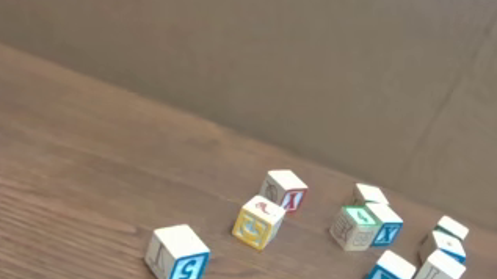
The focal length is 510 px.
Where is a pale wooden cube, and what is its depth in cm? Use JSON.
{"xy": [177, 256], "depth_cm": 34.0}
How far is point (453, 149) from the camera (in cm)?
61.1
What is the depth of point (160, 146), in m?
0.521
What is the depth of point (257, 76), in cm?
60.3
